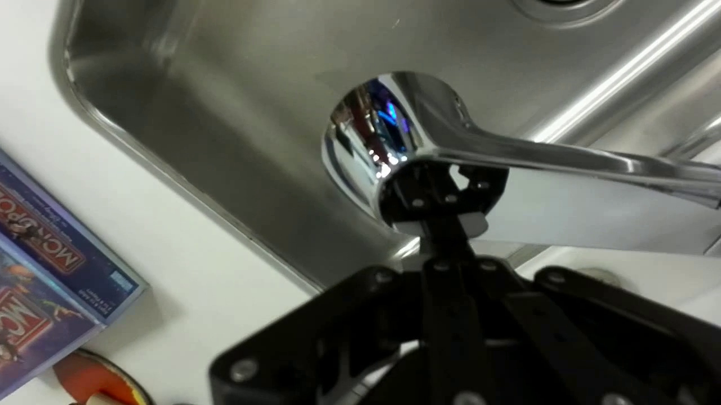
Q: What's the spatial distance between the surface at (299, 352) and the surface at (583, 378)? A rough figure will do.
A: Approximately 6 cm.
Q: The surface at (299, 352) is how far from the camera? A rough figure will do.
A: Looks like 9 cm.
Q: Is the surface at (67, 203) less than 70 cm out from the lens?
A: Yes
